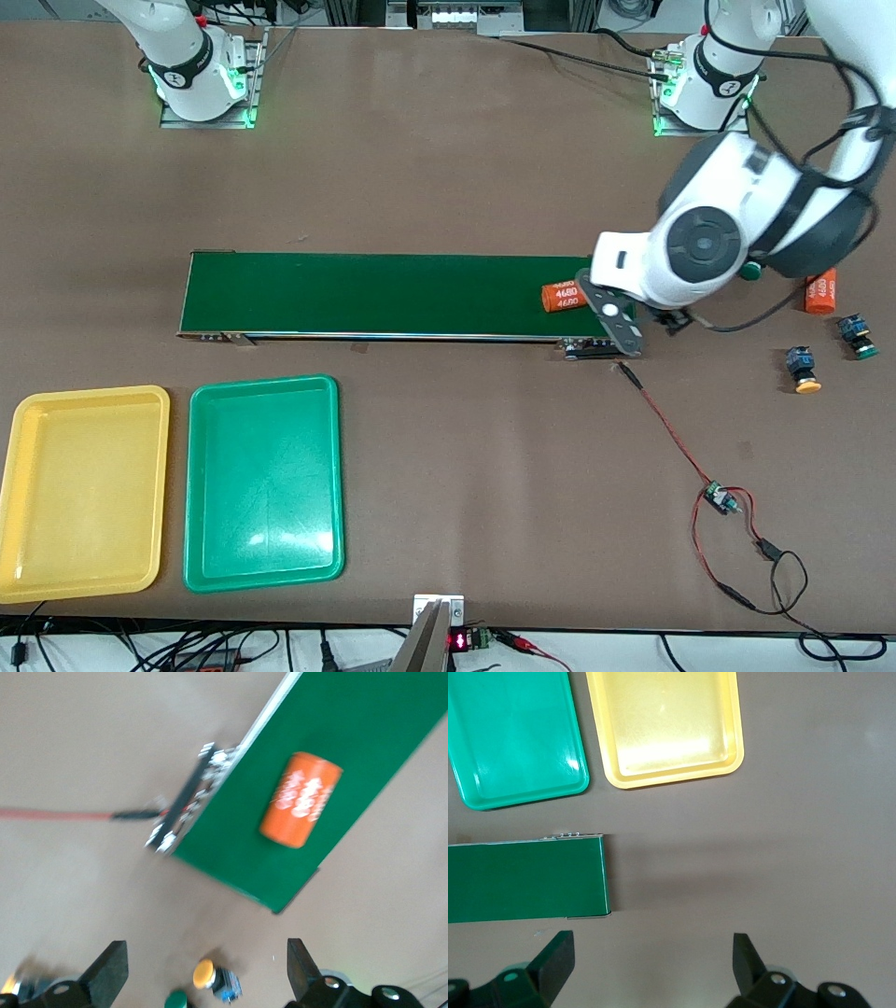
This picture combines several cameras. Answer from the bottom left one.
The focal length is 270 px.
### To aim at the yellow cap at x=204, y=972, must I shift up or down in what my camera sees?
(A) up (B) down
(B)

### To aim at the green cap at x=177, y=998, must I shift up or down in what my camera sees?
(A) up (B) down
(B)

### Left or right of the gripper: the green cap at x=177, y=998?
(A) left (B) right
(A)

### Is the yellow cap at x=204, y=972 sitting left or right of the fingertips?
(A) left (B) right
(A)

